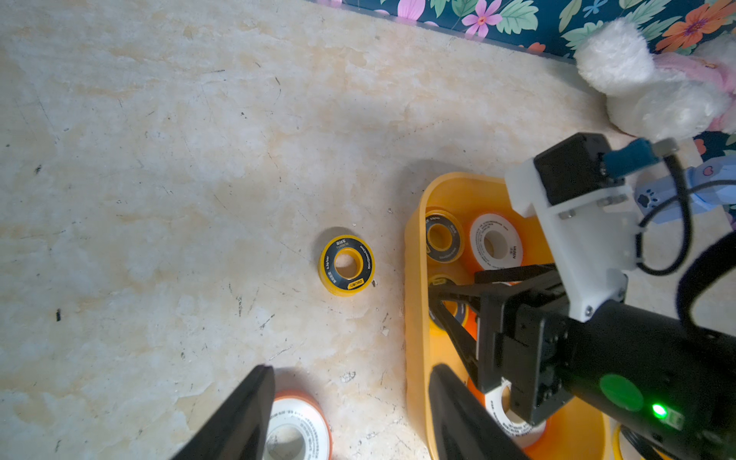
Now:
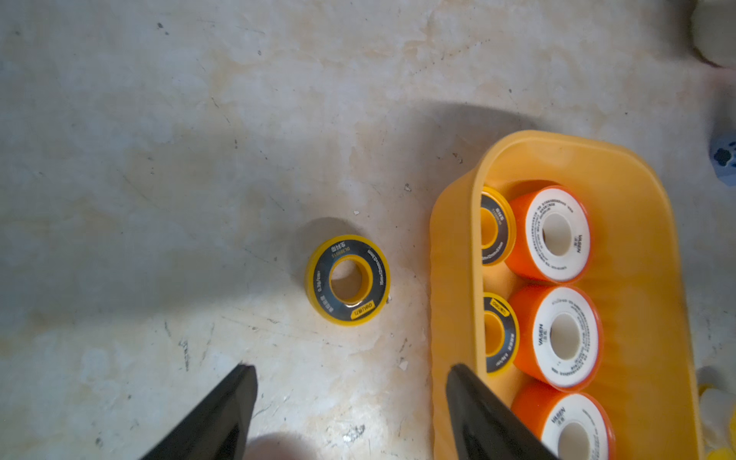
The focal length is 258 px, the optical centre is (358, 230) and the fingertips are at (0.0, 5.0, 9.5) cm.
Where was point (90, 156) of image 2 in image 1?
[197, 183]
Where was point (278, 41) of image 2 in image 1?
[309, 121]
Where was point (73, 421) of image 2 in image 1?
[170, 339]
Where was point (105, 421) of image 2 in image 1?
[188, 342]
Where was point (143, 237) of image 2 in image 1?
[221, 231]
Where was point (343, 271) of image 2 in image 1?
[343, 261]
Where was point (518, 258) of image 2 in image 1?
[467, 259]
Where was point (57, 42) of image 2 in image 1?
[187, 123]
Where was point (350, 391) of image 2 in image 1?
[346, 345]
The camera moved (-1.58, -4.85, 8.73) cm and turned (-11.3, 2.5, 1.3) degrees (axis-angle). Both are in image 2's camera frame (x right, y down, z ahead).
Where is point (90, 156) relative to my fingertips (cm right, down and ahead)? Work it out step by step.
In image 1: (197, 183)
Lens distortion: small
Corrected for the turn = (197, 183) rotated by (11.3, -2.5, -1.3) degrees = (169, 130)
Parallax in x = 169 − 90 = 79 px
Pixels from centre = 169 − 358 = -189 px
Depth = (focal length × move right − pixels from centre × move ahead) / parallax = (258 × (-1.58) − (-189) × 8.73) / 79 = (-407.64 − (-1649.97)) / 79 = 1242.33 / 79 = 15.7 cm
Right of the camera ≈ -16.4 cm
Down from the camera ≈ -4.2 cm
From the fingertips = (right, down, depth) − fingertips = (-16.4, -4.2, 15.7) − (0.0, 5.0, 9.5) = (-16.4, -9.2, 6.2) cm
Would closing now pinch that exact spot? no
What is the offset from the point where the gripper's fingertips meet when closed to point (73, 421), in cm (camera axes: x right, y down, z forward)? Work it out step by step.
In image 1: (170, 339)
Lens distortion: small
Corrected for the turn = (170, 339) rotated by (11.3, -2.5, -1.3) degrees = (167, 290)
Parallax in y = 290 − 421 = -131 px
Pixels from centre = 290 − 230 = 60 px
Depth = (focal length × move down − pixels from centre × move ahead) / parallax = (258 × (-4.85) − 60 × 8.73) / (-131) = (-1251.3 − 523.8) / (-131) = -1775.1 / (-131) = 13.6 cm
Right of the camera ≈ -15.1 cm
Down from the camera ≈ 9.6 cm
From the fingertips = (right, down, depth) − fingertips = (-15.1, 9.6, 13.6) − (0.0, 5.0, 9.5) = (-15.1, 4.6, 4.1) cm
Would closing now pinch that exact spot? no
